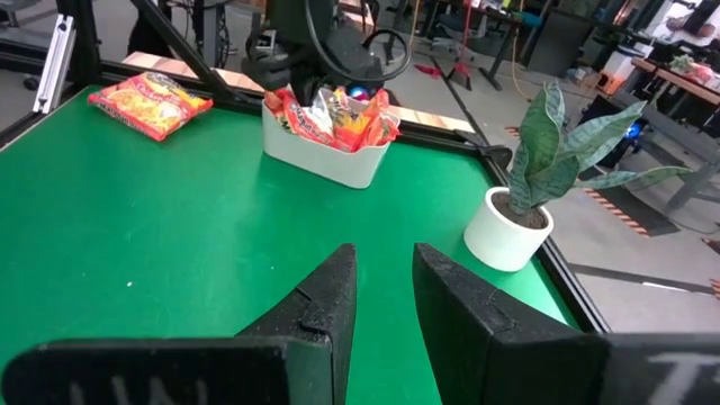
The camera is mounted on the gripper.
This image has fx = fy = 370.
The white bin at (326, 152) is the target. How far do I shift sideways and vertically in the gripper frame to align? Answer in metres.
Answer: left by 0.057 m / down by 0.063 m
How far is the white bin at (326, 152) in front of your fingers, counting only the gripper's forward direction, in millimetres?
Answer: about 435 mm
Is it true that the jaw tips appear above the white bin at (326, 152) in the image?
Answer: no
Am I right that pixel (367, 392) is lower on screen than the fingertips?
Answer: yes
